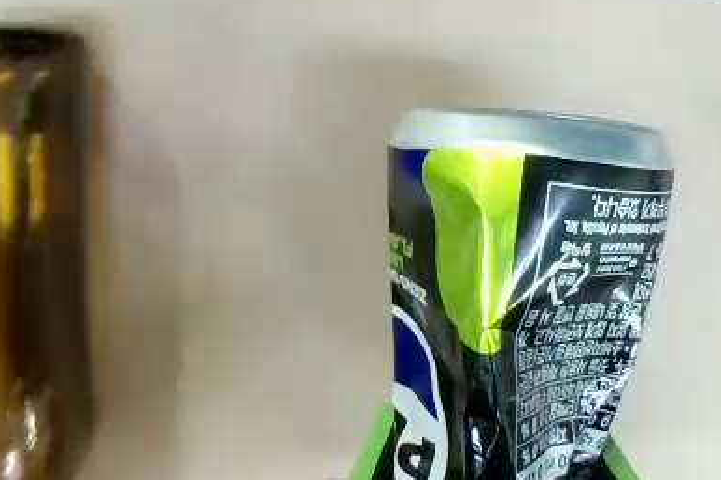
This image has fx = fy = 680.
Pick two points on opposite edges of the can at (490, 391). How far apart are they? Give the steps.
Actual size ≈ 3.9 cm
Edge pixels: (392, 385), (619, 400)
Apparent size = √((619 − 392)² + (400 − 385)²) = 227 px
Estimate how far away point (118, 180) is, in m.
0.174
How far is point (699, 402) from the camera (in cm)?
22.0
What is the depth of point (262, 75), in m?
0.171
